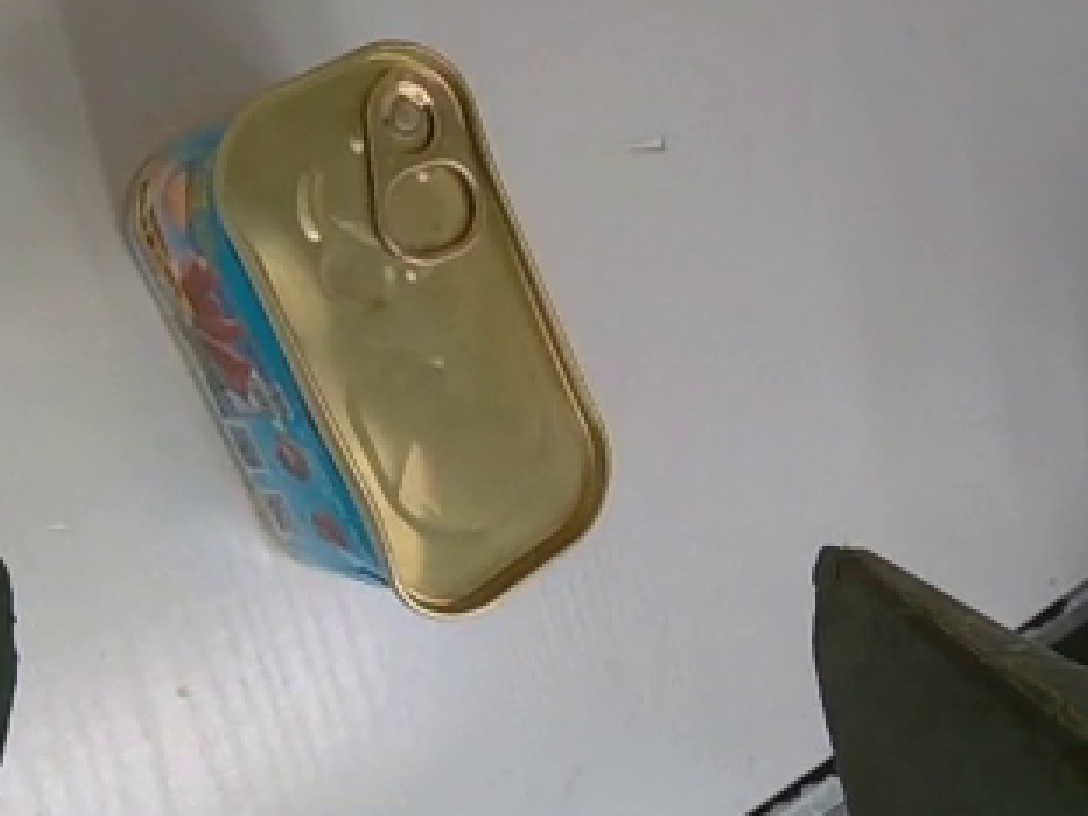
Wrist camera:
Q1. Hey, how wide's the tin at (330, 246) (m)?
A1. 0.067 metres

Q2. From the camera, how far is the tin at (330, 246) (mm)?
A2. 235 millimetres

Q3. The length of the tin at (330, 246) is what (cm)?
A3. 9.9 centimetres

